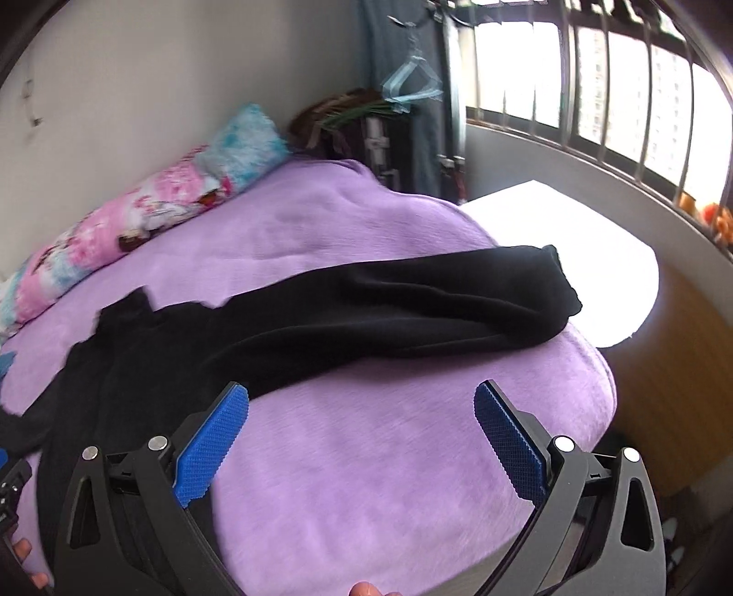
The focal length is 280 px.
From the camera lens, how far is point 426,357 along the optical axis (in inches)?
12.77

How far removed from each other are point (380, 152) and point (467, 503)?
1.07 meters

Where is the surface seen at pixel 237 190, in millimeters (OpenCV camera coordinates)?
(-444, -434, 907)

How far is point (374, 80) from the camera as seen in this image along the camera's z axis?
1053mm

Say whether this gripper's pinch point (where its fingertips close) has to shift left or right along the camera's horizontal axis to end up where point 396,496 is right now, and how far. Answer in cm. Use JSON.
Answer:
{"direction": "right", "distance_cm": 3.4}

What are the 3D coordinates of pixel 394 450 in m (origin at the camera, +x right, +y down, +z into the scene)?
(0.035, 0.144, 0.272)

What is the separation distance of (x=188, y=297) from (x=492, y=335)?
1.904ft

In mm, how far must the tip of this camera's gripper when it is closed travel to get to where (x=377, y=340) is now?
210

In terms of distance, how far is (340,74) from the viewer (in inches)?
42.16

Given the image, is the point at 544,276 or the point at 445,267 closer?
the point at 544,276

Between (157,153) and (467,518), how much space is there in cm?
160.1

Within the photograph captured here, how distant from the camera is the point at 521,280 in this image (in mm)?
326

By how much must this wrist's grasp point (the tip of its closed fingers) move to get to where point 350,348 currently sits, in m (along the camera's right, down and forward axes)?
(-0.014, 0.009, 0.222)

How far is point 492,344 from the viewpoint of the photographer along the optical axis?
298mm

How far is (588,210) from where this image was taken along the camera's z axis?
1.600 feet

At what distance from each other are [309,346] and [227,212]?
69.7cm

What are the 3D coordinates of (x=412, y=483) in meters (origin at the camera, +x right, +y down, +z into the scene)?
(0.050, 0.169, 0.242)

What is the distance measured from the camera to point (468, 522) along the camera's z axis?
197mm

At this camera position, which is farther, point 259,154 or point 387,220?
point 259,154

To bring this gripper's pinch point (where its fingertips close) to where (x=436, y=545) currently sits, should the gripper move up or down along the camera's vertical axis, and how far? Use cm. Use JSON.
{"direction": "down", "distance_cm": 18.0}

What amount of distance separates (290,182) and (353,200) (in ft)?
1.02

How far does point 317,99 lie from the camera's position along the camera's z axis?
3.691 ft

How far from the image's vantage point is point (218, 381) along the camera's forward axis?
14.12 inches

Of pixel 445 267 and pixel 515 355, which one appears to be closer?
pixel 515 355

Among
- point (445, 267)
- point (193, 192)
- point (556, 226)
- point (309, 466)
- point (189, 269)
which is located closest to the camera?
point (309, 466)

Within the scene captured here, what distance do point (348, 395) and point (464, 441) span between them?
146 millimetres

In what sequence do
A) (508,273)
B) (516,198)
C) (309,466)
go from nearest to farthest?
(309,466), (508,273), (516,198)
